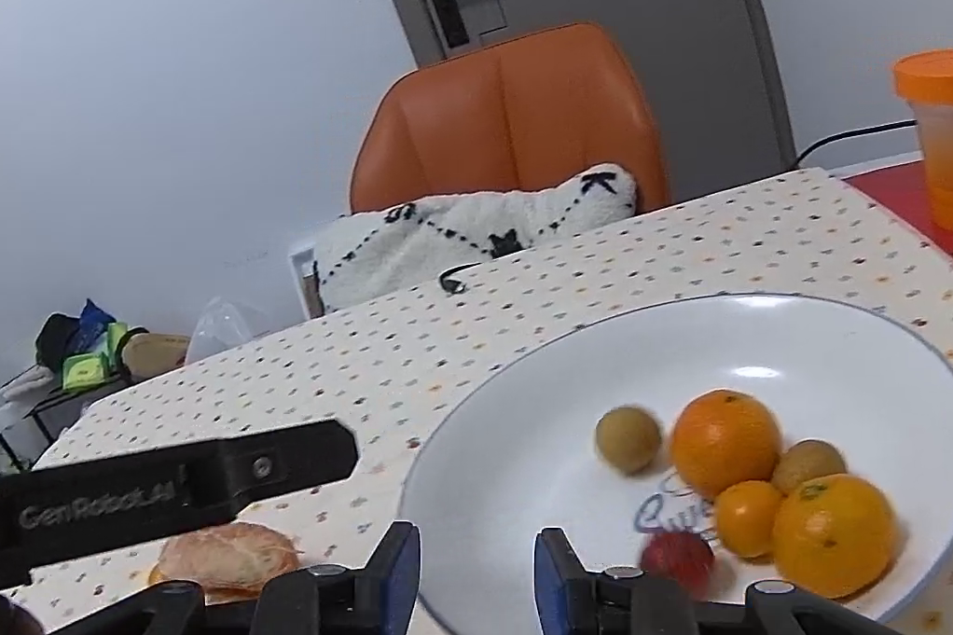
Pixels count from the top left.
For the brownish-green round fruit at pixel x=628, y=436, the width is one inch.
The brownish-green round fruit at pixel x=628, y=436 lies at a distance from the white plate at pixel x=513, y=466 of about two inches.
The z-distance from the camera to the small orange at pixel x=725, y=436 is nine inches.
